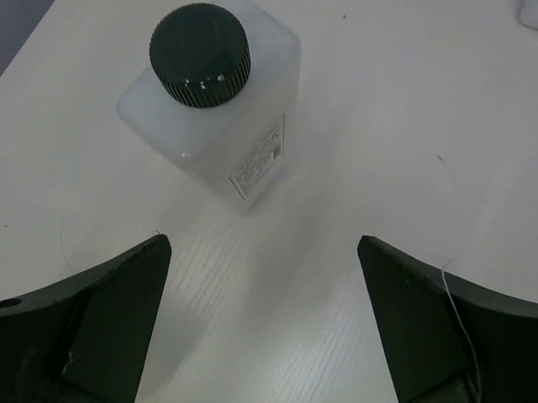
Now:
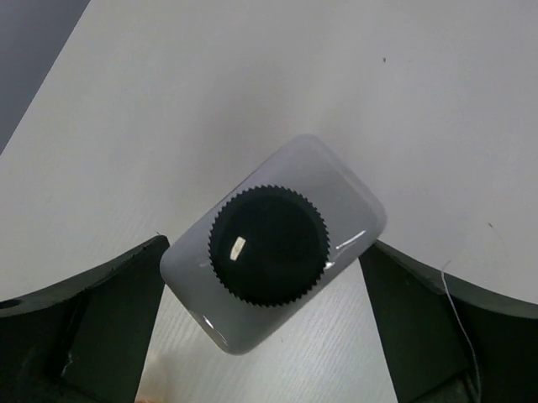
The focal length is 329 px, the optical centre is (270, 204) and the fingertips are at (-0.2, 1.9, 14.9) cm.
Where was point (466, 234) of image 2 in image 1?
[418, 167]
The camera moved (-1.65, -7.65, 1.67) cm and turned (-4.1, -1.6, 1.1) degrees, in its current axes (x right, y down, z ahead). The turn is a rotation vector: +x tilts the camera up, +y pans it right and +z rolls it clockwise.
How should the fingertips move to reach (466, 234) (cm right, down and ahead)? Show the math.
Same point in image 1: (418, 167)
Lens distortion: small
With the camera's turn undone = (418, 167) rotated by (4.1, 1.6, -1.1) degrees = (430, 139)
Shift in y = 139 - 234 = -95 px
Pixels from centre = 139 - 204 = -65 px
Depth = (focal length * move down - pixels from centre * move ahead) / shift = (329 * (-7.65) - (-65) * 1.67) / (-95) = (-2516.85 - (-108.55)) / (-95) = -2408.3 / (-95) = 25.4 cm
Right of the camera ~ 15.3 cm
Down from the camera ~ 2.4 cm
Offset = (right, down, depth) - fingertips = (15.3, 2.4, 25.4) - (-0.2, 1.9, 14.9) = (15.5, 0.5, 10.5) cm
Between the fingers? no
